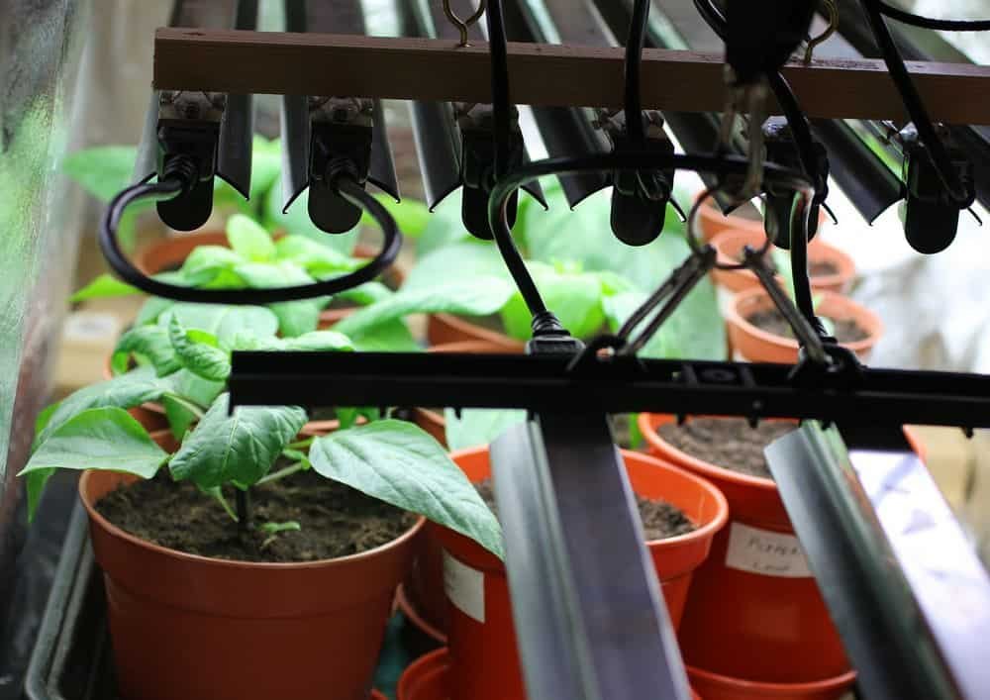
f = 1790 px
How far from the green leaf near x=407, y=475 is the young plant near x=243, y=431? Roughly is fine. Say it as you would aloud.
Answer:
seven centimetres
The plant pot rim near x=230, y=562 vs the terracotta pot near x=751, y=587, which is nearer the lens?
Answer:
the plant pot rim
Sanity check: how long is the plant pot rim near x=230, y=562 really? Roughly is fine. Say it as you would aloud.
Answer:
fifteen centimetres
